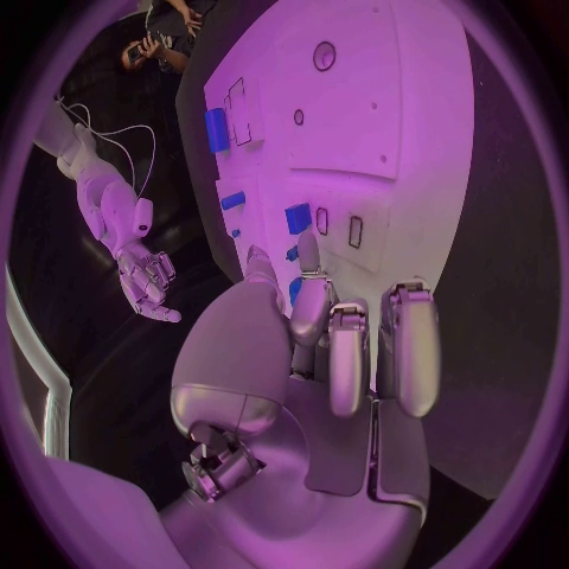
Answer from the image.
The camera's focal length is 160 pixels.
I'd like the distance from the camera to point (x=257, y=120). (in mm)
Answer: 154 millimetres
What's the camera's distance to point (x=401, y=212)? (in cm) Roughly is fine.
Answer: 10 centimetres
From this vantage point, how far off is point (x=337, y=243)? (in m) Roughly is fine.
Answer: 0.15 metres
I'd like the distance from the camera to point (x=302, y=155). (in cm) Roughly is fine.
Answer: 14 centimetres
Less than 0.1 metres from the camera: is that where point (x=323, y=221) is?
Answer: no
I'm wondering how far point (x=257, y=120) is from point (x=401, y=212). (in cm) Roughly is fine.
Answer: 17 centimetres
